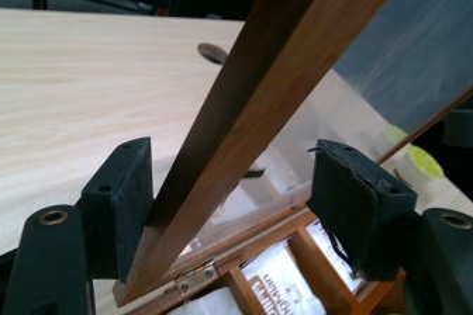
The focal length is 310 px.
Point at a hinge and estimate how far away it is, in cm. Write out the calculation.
Position in the image: (194, 279)
Opposite edges: (177, 287), (215, 269)
Span in the image = √((215 - 177)² + (287 - 269)²) = 42 px
Real span ≈ 2.3 cm
Depth = focal length · real span / span in the image = 310 · 2.3 / 42 = 17.0 cm
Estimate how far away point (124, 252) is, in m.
0.07
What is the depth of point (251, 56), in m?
0.05
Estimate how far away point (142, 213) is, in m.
0.09
